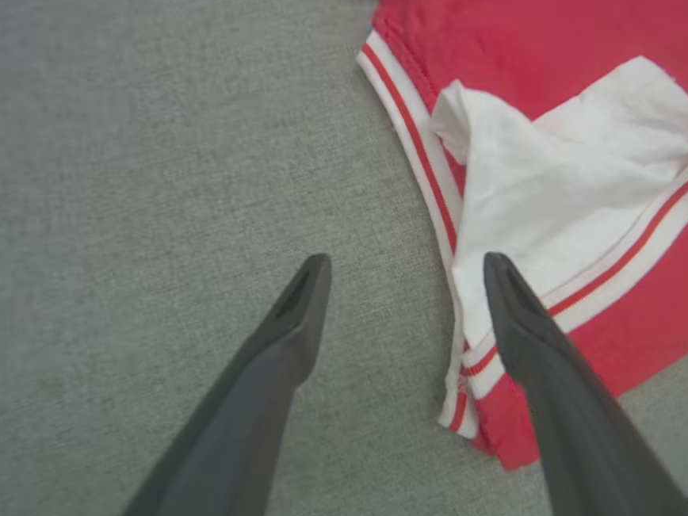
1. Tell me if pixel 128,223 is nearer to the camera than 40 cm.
yep
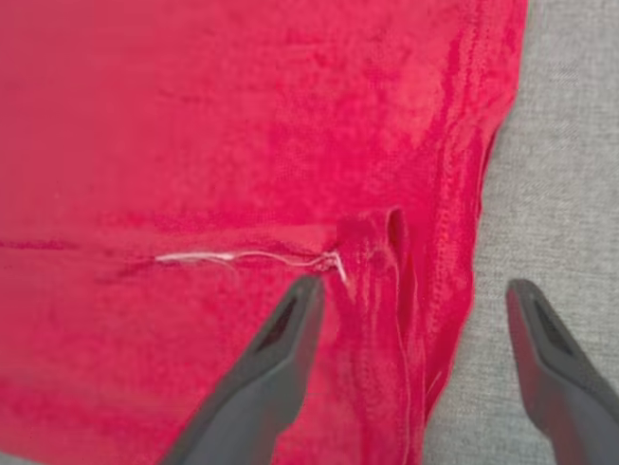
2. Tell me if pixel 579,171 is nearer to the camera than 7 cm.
nope
